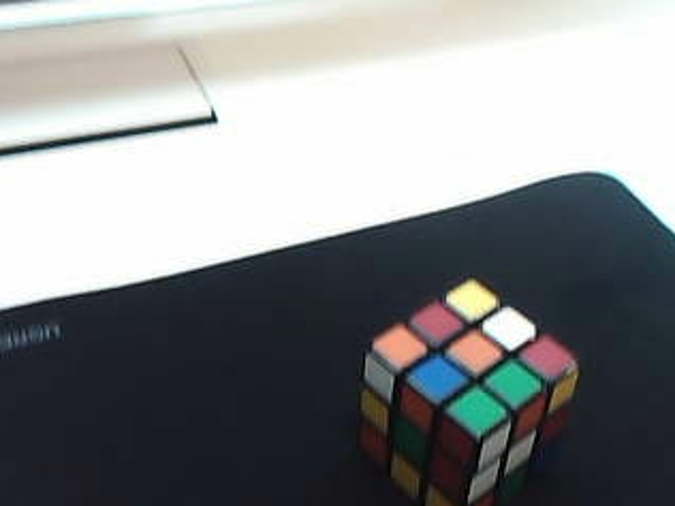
How wide does the hand have to open to take the cube near (466, 393), in millimetres? Digits only.
=> 77
